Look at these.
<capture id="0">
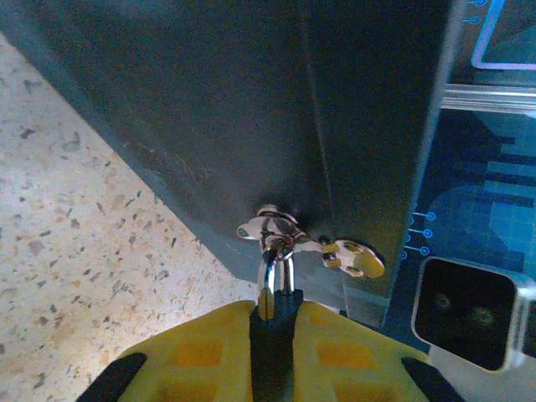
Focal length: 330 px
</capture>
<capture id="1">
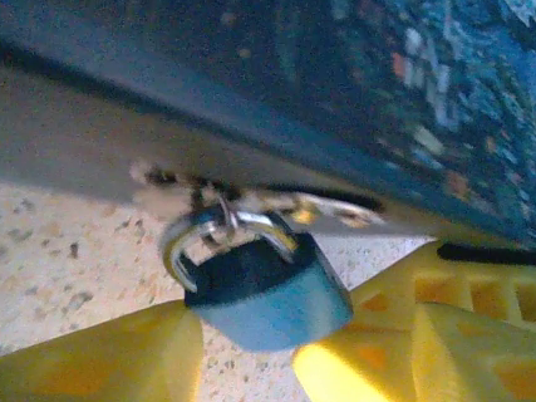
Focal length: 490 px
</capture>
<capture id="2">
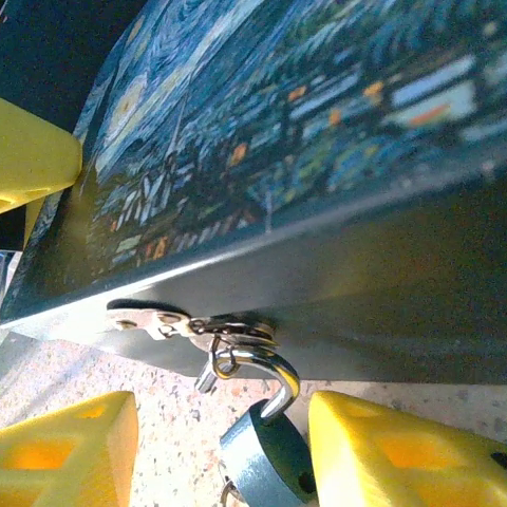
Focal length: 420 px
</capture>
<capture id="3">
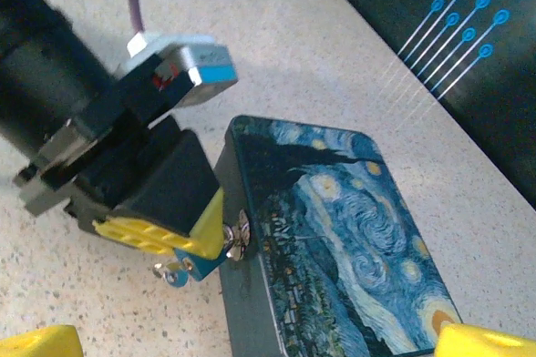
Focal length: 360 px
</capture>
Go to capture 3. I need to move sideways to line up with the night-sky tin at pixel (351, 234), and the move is 6.1 cm right.
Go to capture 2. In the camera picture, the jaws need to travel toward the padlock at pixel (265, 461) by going down.
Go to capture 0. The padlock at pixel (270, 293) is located 1.9 cm from the end effector's fingertips.
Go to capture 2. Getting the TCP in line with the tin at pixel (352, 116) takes 1.2 cm right and 6.7 cm up.
